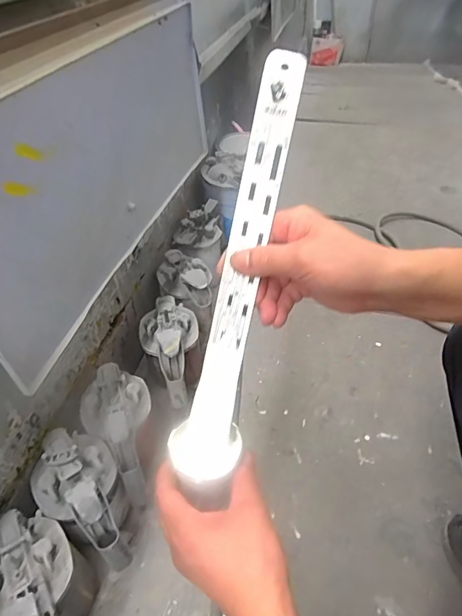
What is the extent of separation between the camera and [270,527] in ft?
1.055

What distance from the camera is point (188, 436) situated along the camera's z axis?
14.15 inches

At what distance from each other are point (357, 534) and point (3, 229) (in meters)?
0.650

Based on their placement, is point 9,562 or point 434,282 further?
point 9,562

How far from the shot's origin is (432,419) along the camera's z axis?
787 mm

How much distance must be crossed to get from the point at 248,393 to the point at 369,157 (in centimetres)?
114.0

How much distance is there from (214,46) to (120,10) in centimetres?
57.5

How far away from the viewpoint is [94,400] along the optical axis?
645mm

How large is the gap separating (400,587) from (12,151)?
739 millimetres

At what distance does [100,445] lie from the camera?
24.10 inches

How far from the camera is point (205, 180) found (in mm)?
1086

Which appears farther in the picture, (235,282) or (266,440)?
(266,440)

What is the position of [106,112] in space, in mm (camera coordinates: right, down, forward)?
(-169, -266, 565)

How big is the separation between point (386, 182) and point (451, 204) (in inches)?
8.87

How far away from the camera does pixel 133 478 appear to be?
612mm

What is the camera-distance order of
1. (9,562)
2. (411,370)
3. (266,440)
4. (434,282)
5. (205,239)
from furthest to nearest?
(205,239)
(411,370)
(266,440)
(9,562)
(434,282)

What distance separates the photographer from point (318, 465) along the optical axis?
735 millimetres

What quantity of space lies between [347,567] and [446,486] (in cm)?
22.2

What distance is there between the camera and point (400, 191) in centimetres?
142.8

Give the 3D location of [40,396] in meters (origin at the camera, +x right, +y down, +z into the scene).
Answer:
(-0.275, 0.127, 0.598)

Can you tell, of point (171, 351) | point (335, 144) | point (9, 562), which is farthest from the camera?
point (335, 144)

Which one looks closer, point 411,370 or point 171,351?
point 171,351

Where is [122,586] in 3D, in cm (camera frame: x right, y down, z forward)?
(-15.8, 40.4, 60.3)
